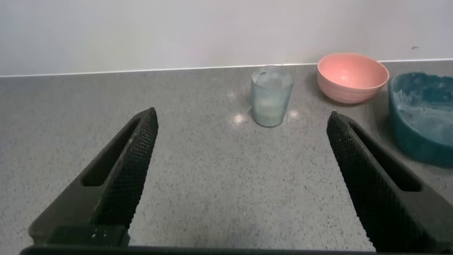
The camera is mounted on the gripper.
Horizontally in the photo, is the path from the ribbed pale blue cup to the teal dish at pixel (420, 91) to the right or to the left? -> Right.
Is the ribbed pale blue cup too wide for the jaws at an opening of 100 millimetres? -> No.
